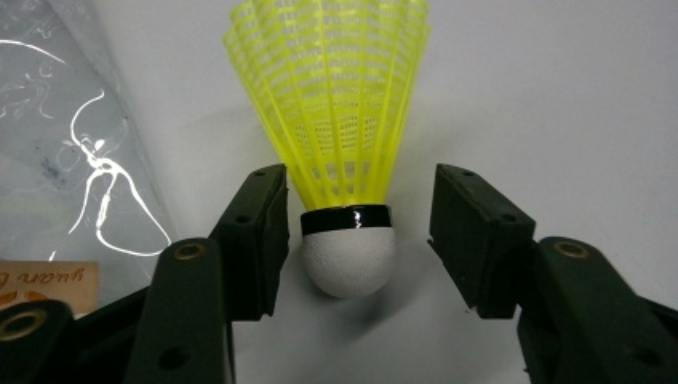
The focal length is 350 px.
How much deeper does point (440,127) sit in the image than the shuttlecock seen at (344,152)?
0.04 meters
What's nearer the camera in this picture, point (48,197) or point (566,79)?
point (48,197)
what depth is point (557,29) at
0.16 meters
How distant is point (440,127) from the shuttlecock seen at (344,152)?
0.06 meters
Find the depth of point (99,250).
0.11 meters
